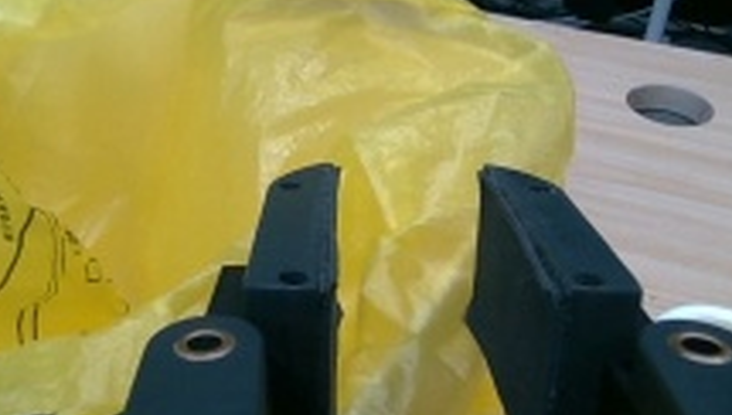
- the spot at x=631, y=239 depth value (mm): 348
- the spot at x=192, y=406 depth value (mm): 60
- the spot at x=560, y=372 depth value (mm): 75
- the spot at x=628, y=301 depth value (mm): 73
